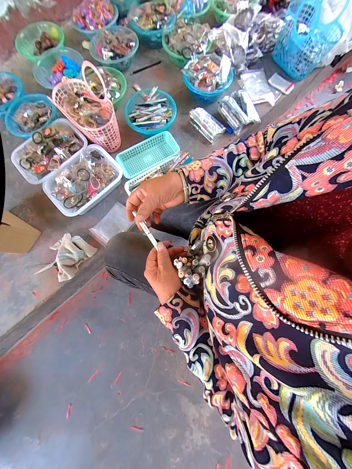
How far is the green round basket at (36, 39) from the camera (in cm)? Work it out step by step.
Edge pixels: (18, 52), (60, 27)
Actual span ~ 27.1 cm
Span in pixels = sqrt((60 - 18)**2 + (52 - 27)**2) = 49 px
Focal length ~ 160 px
Distance from the camera = focal length * actual span / span in pixels = 160 * 27.1 / 49 = 88.5 cm
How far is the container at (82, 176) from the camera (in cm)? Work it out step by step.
Edge pixels: (53, 204), (113, 158)
Actual span ~ 31.9 cm
Span in pixels = sqrt((113 - 53)**2 + (204 - 158)**2) = 76 px
Distance from the camera = focal length * actual span / span in pixels = 160 * 31.9 / 76 = 67.2 cm
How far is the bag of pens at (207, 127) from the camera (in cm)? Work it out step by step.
Edge pixels: (192, 109), (219, 136)
Actual span ~ 17.8 cm
Span in pixels = sqrt((219 - 192)**2 + (136 - 109)**2) = 38 px
Distance from the camera = focal length * actual span / span in pixels = 160 * 17.8 / 38 = 74.9 cm
